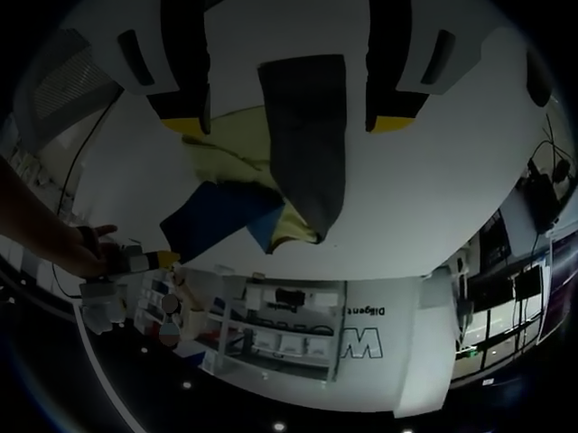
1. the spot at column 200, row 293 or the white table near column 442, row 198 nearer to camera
The white table near column 442, row 198
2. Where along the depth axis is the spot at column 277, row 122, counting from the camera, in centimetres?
21 cm
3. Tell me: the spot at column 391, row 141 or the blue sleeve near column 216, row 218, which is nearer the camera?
The spot at column 391, row 141
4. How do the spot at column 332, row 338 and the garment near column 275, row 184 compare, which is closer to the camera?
The garment near column 275, row 184
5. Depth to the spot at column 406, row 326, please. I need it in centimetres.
183 cm
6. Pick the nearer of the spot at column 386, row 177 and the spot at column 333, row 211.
The spot at column 386, row 177
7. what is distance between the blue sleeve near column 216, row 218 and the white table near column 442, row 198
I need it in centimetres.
42 cm
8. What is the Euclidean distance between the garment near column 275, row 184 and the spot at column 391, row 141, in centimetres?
20 cm
